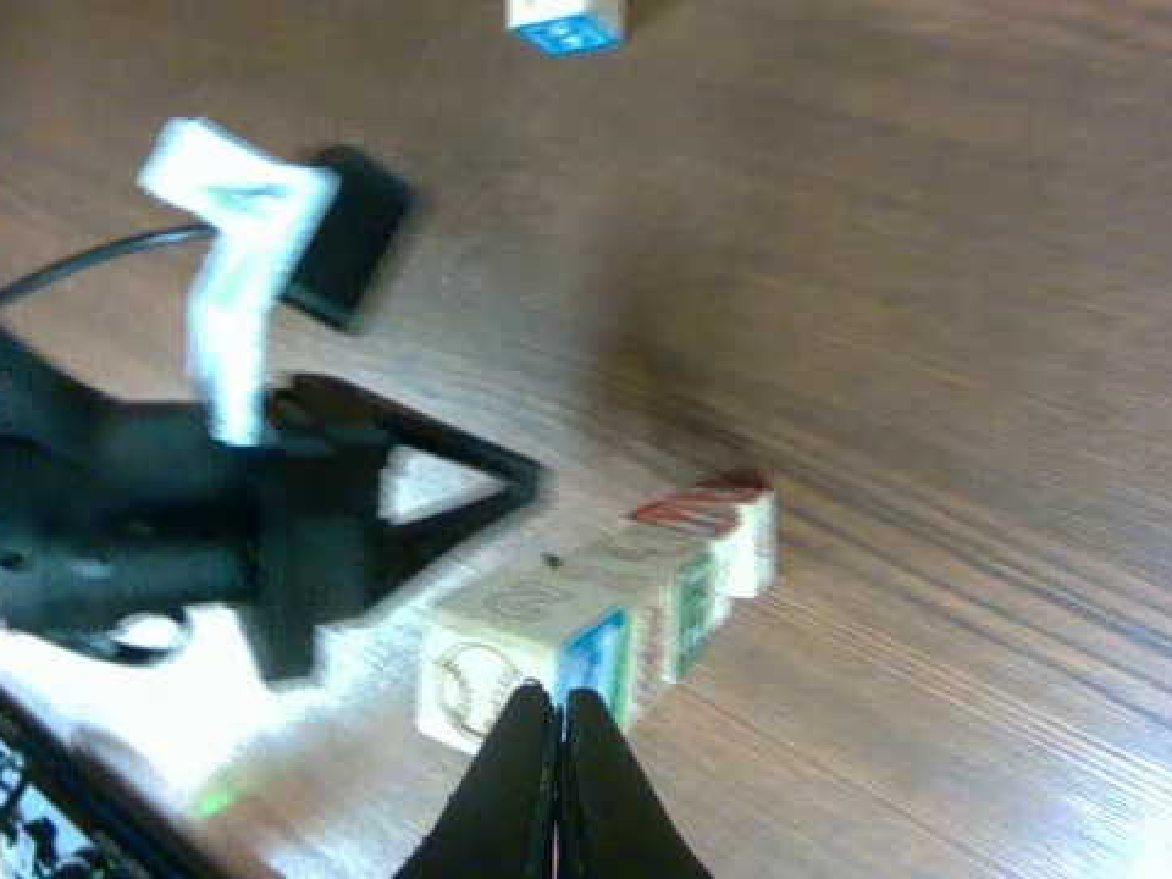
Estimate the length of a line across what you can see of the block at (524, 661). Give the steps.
Actual size ~ 4.1 cm
Endpoints: (423, 661), (628, 661)
Apparent size = 628 - 423 = 205 px
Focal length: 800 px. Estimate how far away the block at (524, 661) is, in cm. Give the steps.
Depth = focal length * actual size / apparent size = 800 * 4.1 / 205 = 16.0 cm
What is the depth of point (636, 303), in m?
0.288
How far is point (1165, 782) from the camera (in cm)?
22.7
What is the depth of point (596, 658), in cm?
14.9
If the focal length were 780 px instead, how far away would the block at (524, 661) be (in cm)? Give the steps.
Depth = focal length * actual size / apparent size = 780 * 4.1 / 205 = 15.6 cm
